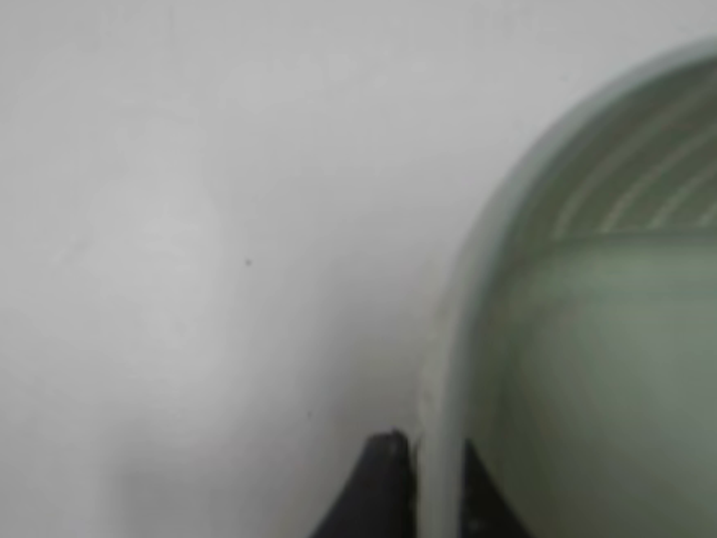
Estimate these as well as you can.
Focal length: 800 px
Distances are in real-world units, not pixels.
Calculate the distance from the spot at pixel 660,476 to the spot at pixel 30,286. Roughly is fine.

roughly 16 centimeters

Estimate the camera's range to the spot at pixel 30,286. Roughly is fine.

21 centimeters or so.

Which sits closer to the camera, the spot at pixel 218,138 or the spot at pixel 686,411, in this frame?

Pretty sure it's the spot at pixel 686,411.

please estimate depth for the spot at pixel 660,476
Roughly is fine.

Looks like 17 centimeters.

The spot at pixel 41,58 — depth? Roughly is fine.

22 centimeters.

